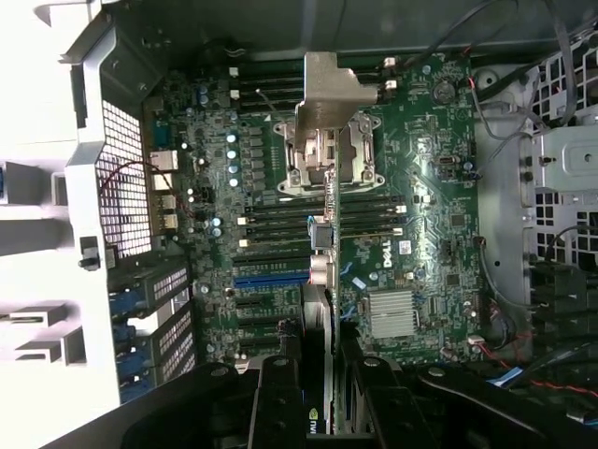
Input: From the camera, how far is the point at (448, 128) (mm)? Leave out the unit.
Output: 353
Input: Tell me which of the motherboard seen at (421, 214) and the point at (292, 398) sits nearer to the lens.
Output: point at (292, 398)
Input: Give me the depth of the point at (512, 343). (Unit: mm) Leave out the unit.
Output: 364
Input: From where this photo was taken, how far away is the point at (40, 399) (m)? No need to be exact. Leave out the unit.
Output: 0.38
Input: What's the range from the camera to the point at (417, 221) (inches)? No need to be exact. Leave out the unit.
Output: 14
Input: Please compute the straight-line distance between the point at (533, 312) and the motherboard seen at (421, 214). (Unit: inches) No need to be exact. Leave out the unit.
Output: 5
